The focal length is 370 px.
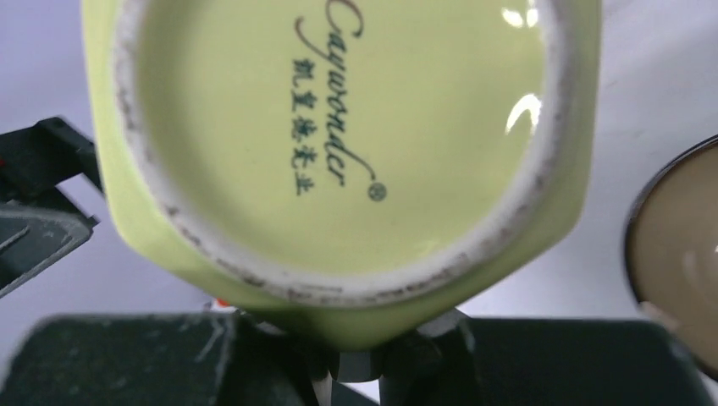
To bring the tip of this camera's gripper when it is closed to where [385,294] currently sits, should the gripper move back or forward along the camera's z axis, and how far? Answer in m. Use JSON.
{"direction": "back", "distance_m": 0.082}

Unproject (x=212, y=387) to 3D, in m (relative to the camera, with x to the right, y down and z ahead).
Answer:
(-0.012, 0.015, 0.030)

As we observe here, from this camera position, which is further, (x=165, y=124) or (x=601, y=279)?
(x=601, y=279)

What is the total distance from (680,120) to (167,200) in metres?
0.271

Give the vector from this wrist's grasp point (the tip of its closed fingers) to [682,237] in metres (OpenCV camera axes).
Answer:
(0.157, -0.003, 0.025)

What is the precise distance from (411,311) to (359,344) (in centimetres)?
1.4

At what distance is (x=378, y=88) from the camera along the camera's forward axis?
0.067m

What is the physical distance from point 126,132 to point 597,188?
0.872 feet

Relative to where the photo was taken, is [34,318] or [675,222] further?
[34,318]

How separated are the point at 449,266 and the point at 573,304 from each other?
0.722 ft

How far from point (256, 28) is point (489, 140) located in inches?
1.86

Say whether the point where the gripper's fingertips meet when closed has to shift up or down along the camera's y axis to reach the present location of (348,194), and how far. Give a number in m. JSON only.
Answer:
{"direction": "up", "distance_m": 0.020}

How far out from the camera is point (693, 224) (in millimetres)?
174

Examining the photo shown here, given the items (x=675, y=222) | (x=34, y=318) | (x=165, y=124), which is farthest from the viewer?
(x=34, y=318)

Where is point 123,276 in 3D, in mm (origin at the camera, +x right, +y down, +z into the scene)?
(-443, 131, 680)

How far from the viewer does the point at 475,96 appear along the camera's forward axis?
0.220 ft

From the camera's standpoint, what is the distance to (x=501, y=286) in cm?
28.1

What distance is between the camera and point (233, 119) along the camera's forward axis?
66 millimetres

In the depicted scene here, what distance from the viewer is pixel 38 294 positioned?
60.3cm

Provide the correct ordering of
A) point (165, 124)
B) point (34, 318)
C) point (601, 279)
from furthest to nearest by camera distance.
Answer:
point (34, 318) → point (601, 279) → point (165, 124)

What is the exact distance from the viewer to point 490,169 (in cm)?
6.8

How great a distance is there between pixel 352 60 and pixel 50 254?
0.263m

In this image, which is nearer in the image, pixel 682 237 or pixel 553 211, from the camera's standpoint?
pixel 553 211

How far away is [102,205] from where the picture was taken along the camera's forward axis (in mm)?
663

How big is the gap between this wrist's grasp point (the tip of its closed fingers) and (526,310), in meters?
0.177

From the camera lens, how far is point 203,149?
67 millimetres

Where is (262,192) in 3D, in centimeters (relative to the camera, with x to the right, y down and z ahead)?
(-1.8, -0.3, 6.7)
